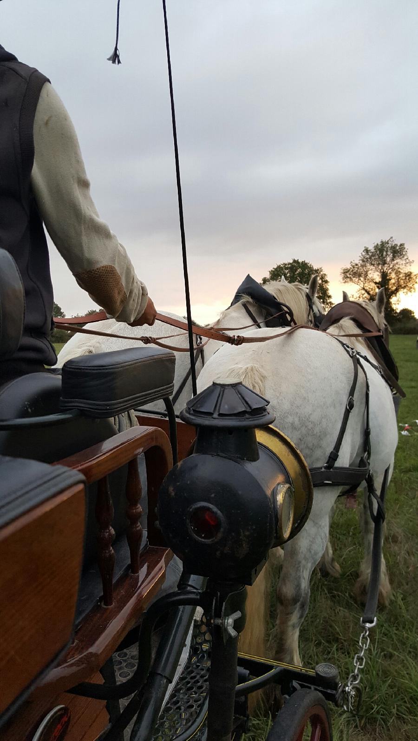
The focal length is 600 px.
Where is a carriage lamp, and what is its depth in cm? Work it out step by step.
Location: (229, 488)
Opposite edges: (223, 577), (235, 381)
Size in pixels = √((235 - 223)² + (577 - 381)²) = 196 px
Actual size ≈ 31.8 cm
Distance = focal length × actual size / size in pixels = 600 × 31.8 / 196 = 97.3 cm
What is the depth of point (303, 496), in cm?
114.5
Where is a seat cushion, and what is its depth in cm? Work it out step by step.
Location: (118, 380)
Opposite edges: (62, 392), (174, 368)
Size in pixels = √((174 - 62)² + (392 - 368)²) = 115 px
Actual size ≈ 20.1 cm
Distance = focal length × actual size / size in pixels = 600 × 20.1 / 115 = 104.9 cm
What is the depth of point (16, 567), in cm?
74.6
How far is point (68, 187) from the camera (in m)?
1.28
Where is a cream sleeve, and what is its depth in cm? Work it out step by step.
Location: (80, 214)
Opposite edges: (42, 89), (124, 320)
Size in pixels = √((124 - 42)² + (320 - 89)²) = 245 px
Actual size ≈ 53.8 cm
Distance = focal length × actual size / size in pixels = 600 × 53.8 / 245 = 131.8 cm
